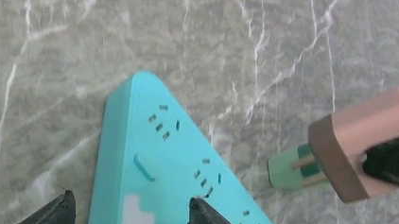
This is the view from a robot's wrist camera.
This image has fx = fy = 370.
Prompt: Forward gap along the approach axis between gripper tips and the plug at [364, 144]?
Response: ~3.0 cm

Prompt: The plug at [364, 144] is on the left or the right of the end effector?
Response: right

